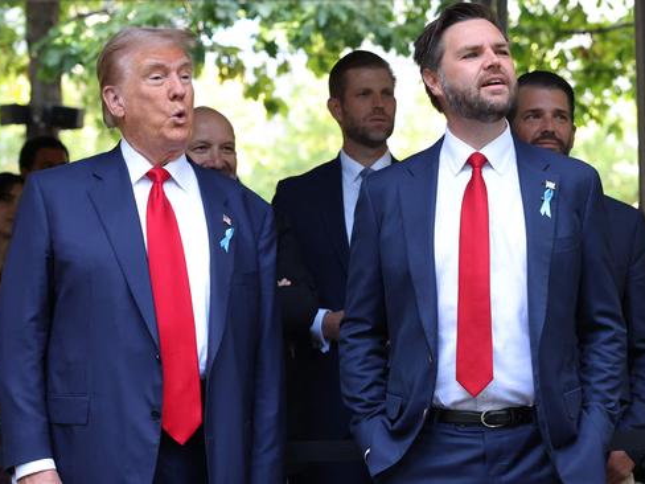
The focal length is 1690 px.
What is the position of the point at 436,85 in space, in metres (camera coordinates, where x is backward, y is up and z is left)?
(-4.69, 0.44, -0.32)

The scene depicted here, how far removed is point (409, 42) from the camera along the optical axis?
16.6 meters

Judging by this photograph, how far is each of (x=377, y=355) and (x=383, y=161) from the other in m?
1.58

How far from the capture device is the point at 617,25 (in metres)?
10.2

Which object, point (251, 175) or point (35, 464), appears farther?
point (251, 175)

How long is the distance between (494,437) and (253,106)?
107 feet

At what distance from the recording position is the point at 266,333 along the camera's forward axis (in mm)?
4686

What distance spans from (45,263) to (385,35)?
12282 millimetres

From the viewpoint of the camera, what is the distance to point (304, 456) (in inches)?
203

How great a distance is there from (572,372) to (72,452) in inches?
52.8

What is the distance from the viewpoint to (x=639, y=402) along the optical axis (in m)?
5.10

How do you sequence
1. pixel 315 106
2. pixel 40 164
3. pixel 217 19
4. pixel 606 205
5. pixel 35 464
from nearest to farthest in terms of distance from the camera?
pixel 35 464 → pixel 606 205 → pixel 40 164 → pixel 217 19 → pixel 315 106

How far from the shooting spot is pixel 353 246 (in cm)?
465

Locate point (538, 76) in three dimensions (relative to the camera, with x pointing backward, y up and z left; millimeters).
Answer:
(-5670, 559, -728)

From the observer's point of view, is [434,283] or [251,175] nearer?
[434,283]

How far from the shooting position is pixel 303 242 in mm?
5955

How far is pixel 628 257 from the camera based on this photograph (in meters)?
5.21

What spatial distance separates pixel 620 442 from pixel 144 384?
4.85 ft

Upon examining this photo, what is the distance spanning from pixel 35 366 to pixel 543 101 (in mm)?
2018

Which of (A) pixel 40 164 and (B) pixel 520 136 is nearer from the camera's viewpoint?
(B) pixel 520 136

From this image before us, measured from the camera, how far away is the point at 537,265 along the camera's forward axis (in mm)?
4379

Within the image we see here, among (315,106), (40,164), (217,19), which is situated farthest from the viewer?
(315,106)

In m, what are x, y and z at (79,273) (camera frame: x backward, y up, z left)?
(-4.45, -0.08, 0.64)
